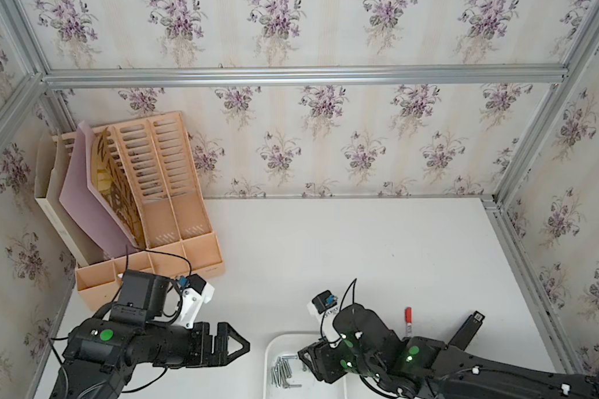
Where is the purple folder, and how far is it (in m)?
(89, 214), 0.849 m
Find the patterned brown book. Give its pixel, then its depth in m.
(111, 181), 0.994 m
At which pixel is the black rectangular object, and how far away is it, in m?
(468, 329), 0.975 m
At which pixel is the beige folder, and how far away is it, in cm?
(50, 176), 84.2 cm
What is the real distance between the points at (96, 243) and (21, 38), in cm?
44.5
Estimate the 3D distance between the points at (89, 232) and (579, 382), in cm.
87.9
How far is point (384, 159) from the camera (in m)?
1.178
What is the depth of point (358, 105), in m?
1.064
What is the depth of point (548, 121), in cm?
105.8
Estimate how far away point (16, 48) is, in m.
0.880
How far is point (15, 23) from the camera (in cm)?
85.0
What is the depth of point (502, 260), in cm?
110.5
